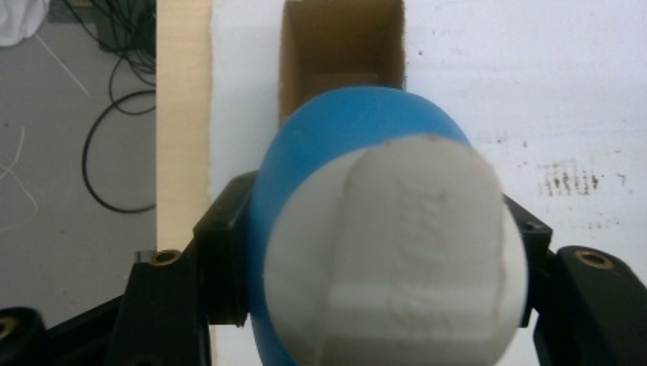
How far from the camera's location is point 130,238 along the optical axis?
1121 mm

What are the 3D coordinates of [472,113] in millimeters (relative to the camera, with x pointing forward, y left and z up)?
(417, -188, 88)

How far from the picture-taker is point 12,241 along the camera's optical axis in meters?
1.142

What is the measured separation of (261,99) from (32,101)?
3.985 ft

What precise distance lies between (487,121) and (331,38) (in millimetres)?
224

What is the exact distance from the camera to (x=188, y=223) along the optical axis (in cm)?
45.1

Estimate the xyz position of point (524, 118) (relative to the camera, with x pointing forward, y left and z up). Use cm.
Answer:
(41.3, -25.2, 8.2)

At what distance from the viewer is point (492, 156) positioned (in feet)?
1.355

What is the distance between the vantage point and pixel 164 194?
0.456m

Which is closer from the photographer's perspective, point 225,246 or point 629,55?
point 225,246

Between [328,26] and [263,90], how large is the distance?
15.3 centimetres

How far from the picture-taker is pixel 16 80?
117.7cm

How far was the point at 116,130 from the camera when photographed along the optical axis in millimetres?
1142

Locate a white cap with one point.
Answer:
(397, 252)

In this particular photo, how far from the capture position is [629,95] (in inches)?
16.04

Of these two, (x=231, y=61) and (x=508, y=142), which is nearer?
(x=508, y=142)

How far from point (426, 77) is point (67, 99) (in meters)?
1.281

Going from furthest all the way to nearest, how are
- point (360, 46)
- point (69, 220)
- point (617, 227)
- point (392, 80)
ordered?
point (69, 220)
point (617, 227)
point (360, 46)
point (392, 80)
